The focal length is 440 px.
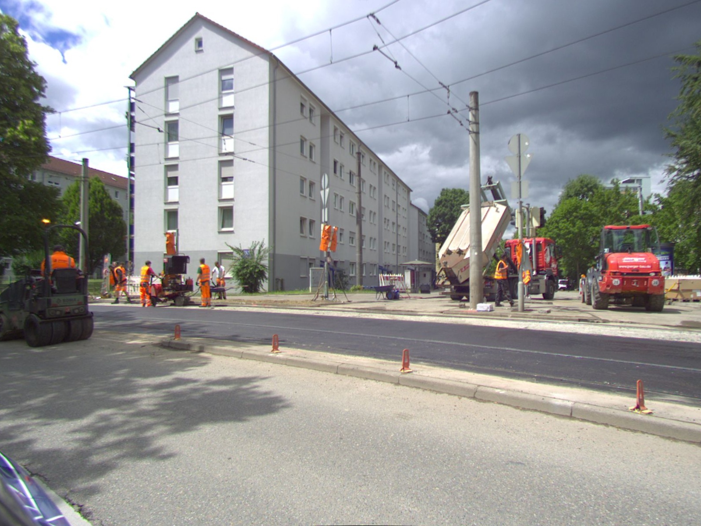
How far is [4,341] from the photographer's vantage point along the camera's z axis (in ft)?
31.2

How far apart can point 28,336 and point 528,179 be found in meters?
12.6

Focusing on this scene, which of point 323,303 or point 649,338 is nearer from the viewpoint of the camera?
point 649,338

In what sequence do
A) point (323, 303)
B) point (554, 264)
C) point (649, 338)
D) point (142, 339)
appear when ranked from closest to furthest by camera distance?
point (649, 338), point (142, 339), point (323, 303), point (554, 264)

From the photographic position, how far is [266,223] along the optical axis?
26.0 m

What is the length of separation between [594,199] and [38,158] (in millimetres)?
55663

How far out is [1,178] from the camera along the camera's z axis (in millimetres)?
31484

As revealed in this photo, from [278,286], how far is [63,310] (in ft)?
57.9

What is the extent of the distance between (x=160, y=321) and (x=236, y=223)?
1440 centimetres

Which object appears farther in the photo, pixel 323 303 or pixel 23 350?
pixel 323 303

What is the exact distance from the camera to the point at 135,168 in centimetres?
2907

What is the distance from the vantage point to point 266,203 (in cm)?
2601

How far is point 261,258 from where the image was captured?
26.0 metres

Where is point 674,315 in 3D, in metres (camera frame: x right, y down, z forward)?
(8.89, 1.41, 11.69)

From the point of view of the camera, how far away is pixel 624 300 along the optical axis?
16.2 m

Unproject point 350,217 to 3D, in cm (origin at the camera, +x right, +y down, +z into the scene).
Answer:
(4, -405, 4028)

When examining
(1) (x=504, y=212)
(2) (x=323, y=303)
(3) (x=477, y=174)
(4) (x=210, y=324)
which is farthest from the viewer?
(1) (x=504, y=212)

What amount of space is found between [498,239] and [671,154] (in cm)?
2163

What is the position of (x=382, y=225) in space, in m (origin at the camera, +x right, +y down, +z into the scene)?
(3.80, -4.25, 51.54)

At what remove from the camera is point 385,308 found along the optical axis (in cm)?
1546

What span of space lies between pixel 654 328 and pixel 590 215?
4571 centimetres

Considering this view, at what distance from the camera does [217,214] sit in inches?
1065

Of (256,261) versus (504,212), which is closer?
(504,212)
